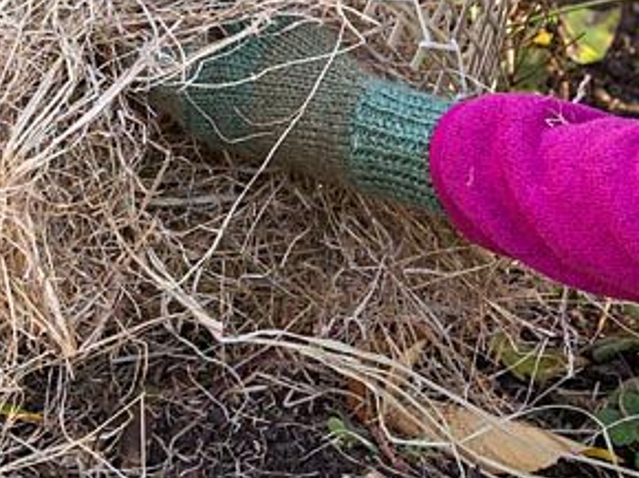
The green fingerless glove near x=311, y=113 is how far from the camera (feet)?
5.0 ft
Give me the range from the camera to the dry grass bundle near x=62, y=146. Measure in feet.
5.1 ft
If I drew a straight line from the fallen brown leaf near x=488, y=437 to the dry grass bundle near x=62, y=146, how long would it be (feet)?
1.1 ft
